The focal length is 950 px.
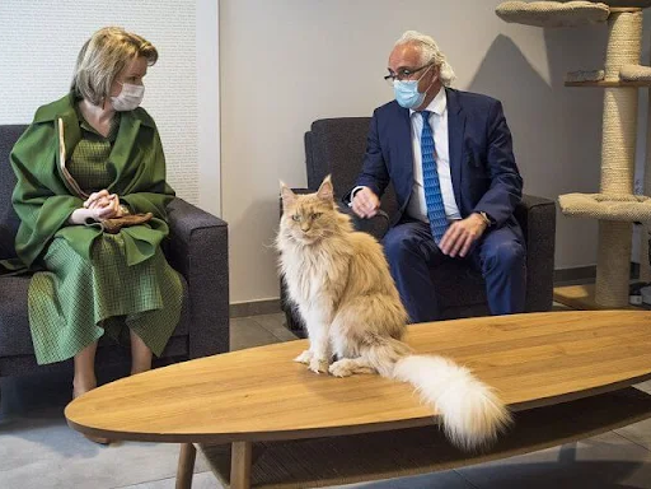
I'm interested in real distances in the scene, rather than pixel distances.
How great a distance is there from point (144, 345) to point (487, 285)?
107cm

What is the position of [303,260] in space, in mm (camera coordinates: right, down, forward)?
(-46, 33, 1961)

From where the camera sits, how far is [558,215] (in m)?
4.39

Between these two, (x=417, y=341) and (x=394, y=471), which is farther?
(x=417, y=341)

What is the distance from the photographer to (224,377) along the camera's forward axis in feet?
6.10

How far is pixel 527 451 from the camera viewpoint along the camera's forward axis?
1.89m

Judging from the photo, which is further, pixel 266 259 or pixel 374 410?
pixel 266 259

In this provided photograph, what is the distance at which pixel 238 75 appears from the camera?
3583 mm

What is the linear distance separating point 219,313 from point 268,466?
1.04 meters

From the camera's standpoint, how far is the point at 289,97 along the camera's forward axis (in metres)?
3.69

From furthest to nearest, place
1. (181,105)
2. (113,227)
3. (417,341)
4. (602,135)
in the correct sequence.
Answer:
(602,135), (181,105), (113,227), (417,341)

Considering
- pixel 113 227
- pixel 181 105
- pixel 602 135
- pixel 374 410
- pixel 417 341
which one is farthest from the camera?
pixel 602 135

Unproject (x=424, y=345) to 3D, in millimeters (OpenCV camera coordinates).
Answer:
(215, 221, 2066)

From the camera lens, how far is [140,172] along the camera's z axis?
290 cm

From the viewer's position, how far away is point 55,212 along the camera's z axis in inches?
107

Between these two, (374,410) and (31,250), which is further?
(31,250)

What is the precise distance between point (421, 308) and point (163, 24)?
55.4 inches

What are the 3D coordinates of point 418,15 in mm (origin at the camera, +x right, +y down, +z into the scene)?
(382, -934, 3872)

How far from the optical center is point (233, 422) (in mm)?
1638

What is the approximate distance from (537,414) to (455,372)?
0.36 meters

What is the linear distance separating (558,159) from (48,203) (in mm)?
2424

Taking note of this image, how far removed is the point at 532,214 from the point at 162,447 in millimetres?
1423

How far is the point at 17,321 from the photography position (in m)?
2.53
